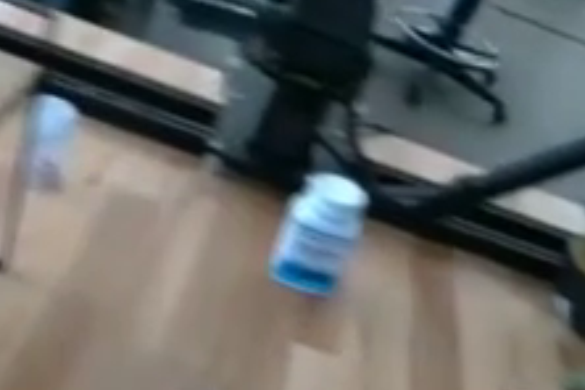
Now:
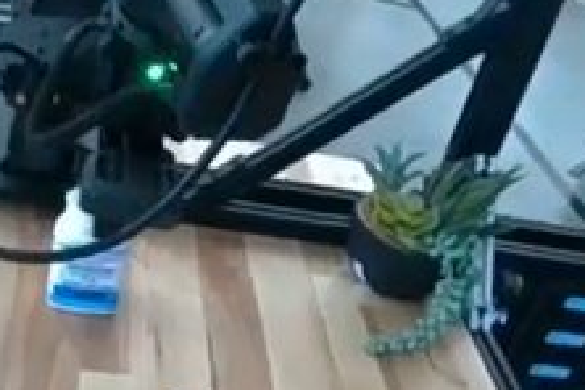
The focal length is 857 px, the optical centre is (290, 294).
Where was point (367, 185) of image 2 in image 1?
[583, 227]
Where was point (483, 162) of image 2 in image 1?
out of view
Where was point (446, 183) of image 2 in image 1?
out of view
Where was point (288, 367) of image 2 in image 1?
[482, 383]
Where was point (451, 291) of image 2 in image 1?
out of view
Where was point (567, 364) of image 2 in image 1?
out of view
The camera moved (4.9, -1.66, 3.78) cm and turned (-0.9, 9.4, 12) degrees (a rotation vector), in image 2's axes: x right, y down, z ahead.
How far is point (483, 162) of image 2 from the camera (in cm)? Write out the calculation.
Match in image 1: out of view, so can't triangulate
Estimated depth: about 73.5 cm
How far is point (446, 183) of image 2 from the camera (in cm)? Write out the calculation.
Match in image 1: out of view, so can't triangulate
Estimated depth: about 70.6 cm
